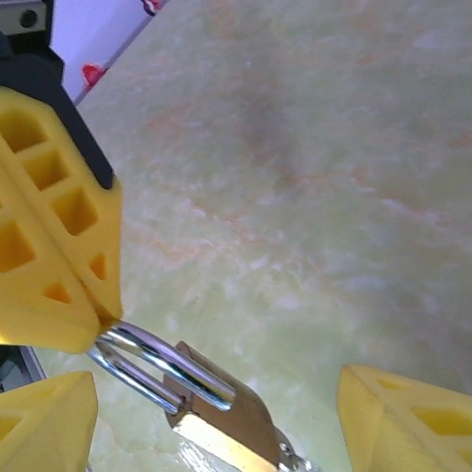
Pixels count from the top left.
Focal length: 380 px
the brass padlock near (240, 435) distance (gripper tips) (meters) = 0.032
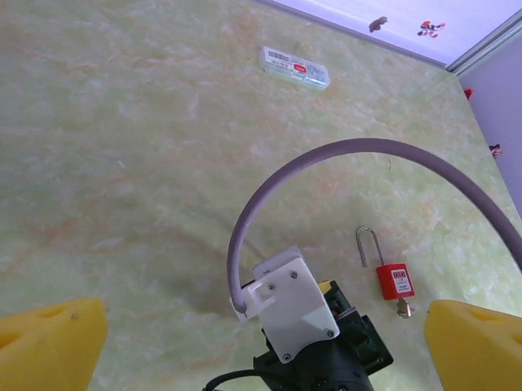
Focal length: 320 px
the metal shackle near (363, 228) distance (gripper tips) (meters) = 0.400
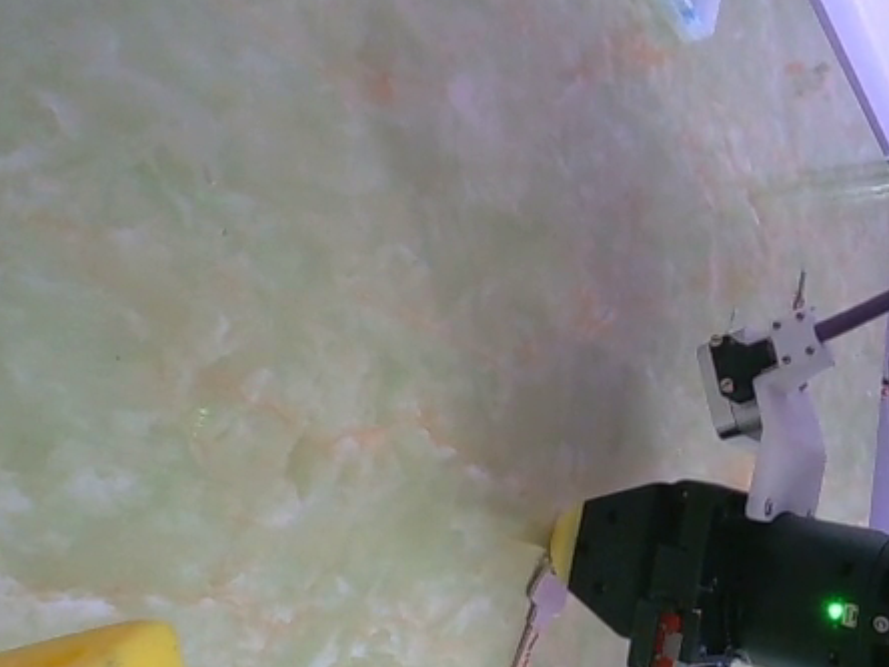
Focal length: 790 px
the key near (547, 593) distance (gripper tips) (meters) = 0.268
